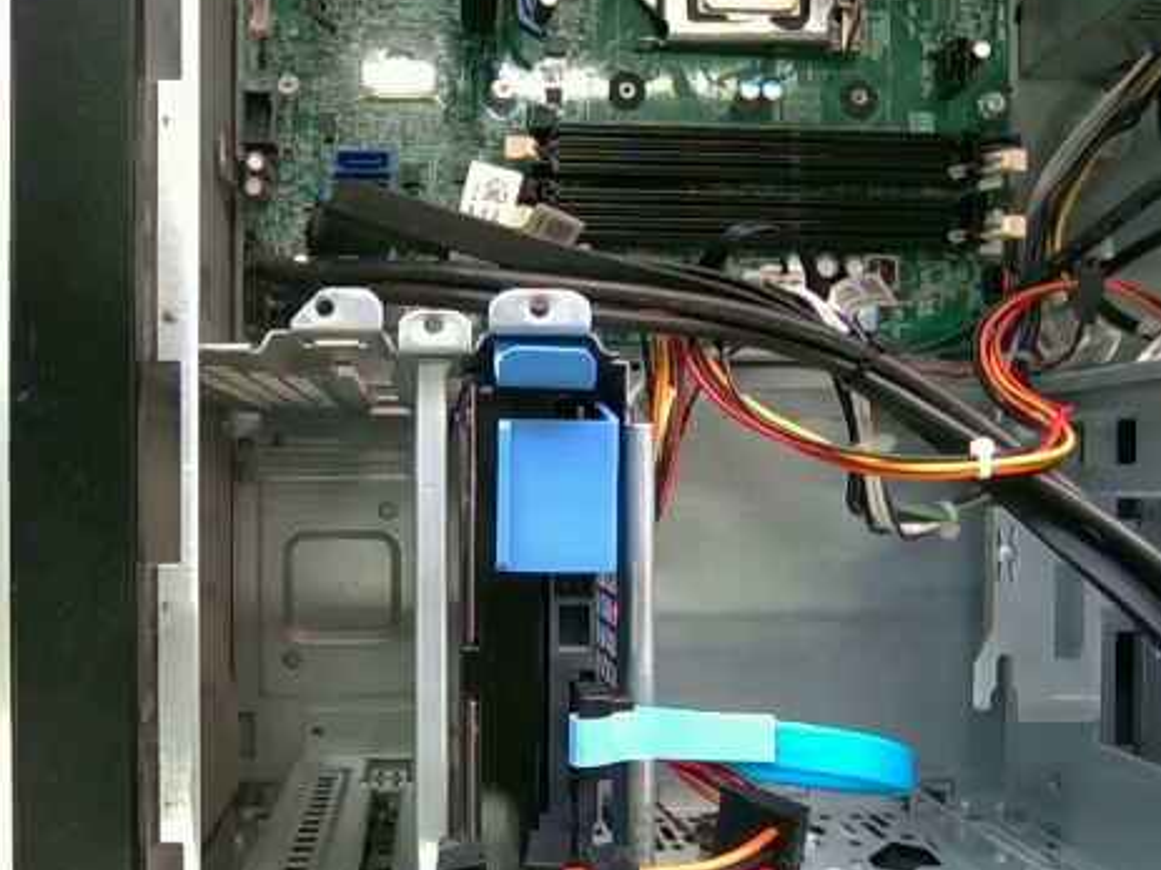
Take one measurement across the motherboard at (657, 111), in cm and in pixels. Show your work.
Real size ≈ 24.1 cm
Endpoints: (244, 111), (1006, 111)
Size in the image = 1006 - 244 = 762 px
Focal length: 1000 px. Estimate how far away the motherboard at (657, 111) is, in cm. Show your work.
Depth = focal length × real size / size in the image = 1000 × 24.1 / 762 = 31.6 cm
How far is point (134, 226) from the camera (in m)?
0.149
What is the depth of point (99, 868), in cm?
14.9
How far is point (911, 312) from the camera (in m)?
0.316
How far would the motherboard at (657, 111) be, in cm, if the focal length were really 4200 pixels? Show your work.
Depth = focal length × real size / size in the image = 4200 × 24.1 / 762 = 132.8 cm
